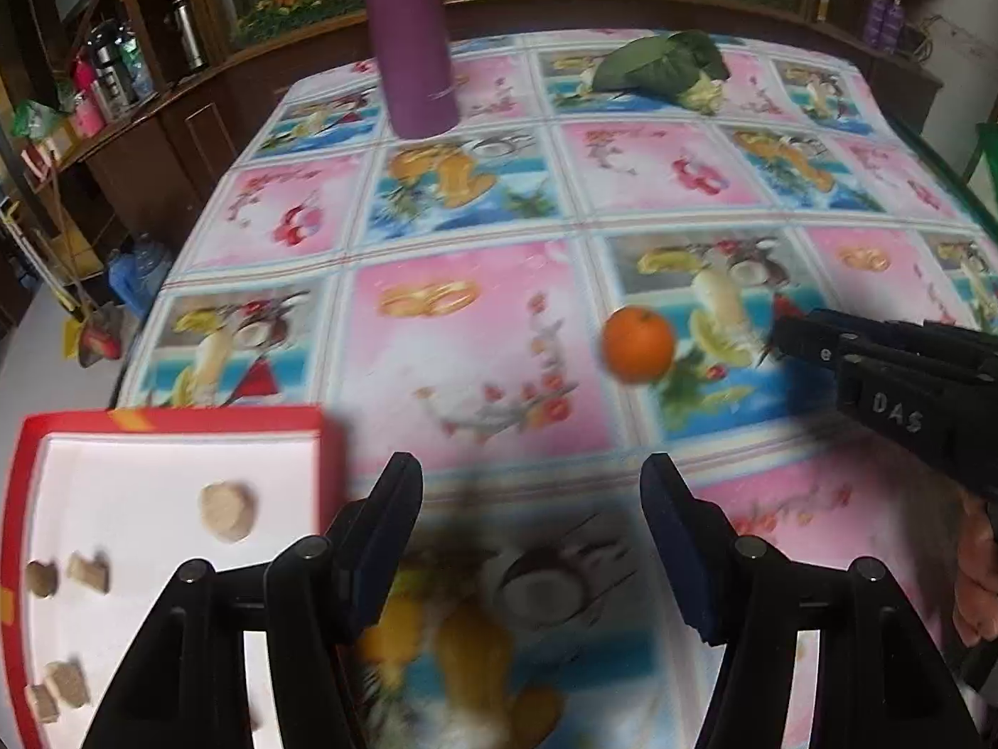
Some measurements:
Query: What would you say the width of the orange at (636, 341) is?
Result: 3.2 cm.
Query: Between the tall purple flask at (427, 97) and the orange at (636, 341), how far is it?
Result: 27.0 cm.
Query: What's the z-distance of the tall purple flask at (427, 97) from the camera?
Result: 30.7 cm.
